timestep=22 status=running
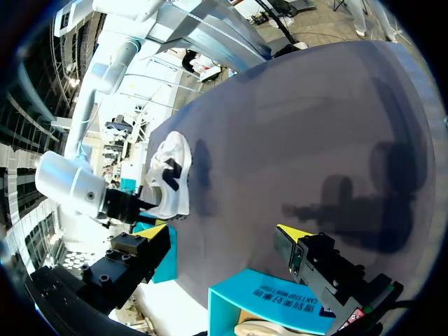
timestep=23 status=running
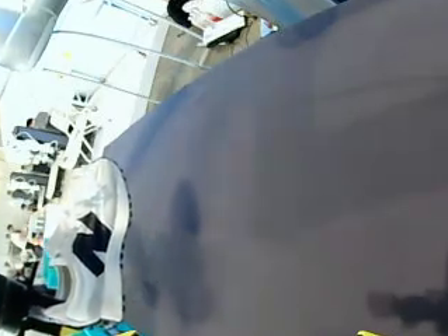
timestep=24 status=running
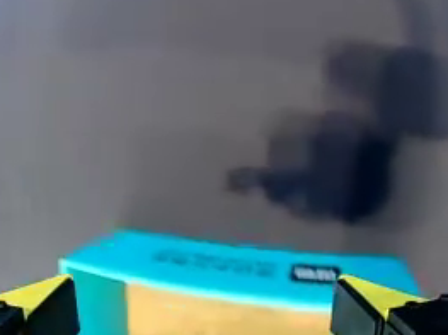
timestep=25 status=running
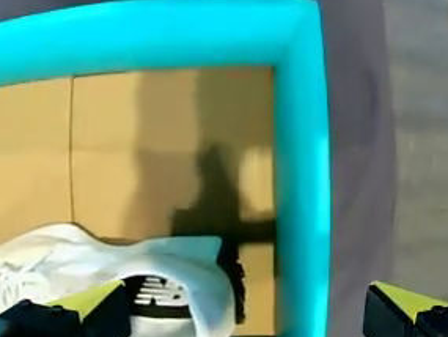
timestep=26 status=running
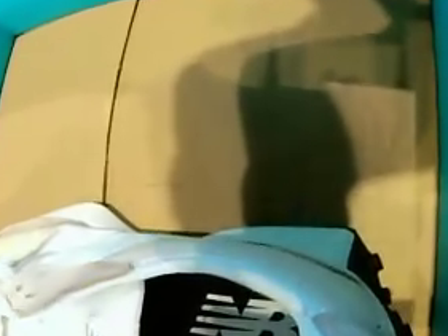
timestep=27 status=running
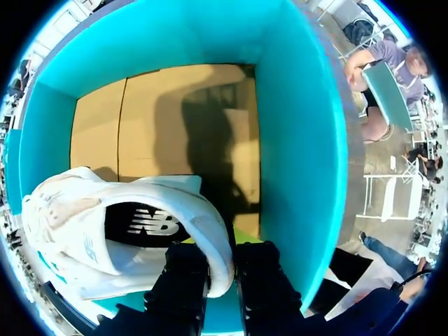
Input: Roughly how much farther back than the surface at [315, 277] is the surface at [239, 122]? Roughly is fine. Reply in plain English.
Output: The surface at [239, 122] sits 123 mm further back.
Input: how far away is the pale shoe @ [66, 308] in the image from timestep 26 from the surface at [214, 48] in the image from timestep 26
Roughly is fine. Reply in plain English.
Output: That's roughly 171 mm.
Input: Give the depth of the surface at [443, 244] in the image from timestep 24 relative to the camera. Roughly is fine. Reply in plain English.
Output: Somewhere near 385 mm.
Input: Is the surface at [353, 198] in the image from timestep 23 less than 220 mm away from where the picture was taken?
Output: no
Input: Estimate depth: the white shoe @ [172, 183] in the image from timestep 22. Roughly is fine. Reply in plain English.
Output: I'd estimate 400 mm.
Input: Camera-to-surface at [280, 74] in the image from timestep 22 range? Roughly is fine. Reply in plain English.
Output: 348 mm from the camera.
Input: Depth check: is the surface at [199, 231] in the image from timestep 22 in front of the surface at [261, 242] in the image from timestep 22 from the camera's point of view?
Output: no
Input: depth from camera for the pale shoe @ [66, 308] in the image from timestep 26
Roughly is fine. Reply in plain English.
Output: Estimated at 97 mm.
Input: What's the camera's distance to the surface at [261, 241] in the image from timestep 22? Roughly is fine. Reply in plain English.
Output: It's about 338 mm away.
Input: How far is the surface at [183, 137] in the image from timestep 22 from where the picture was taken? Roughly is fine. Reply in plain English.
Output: Around 456 mm.
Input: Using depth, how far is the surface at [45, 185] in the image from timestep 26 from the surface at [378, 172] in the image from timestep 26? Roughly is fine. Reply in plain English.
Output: approx 230 mm
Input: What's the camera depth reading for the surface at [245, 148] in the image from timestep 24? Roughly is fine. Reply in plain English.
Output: Estimated at 438 mm.
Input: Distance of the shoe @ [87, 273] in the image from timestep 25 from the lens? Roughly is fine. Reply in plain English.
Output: I'd estimate 229 mm.
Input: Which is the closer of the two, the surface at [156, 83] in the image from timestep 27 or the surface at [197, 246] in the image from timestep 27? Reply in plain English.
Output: That would be the surface at [197, 246] in the image from timestep 27.
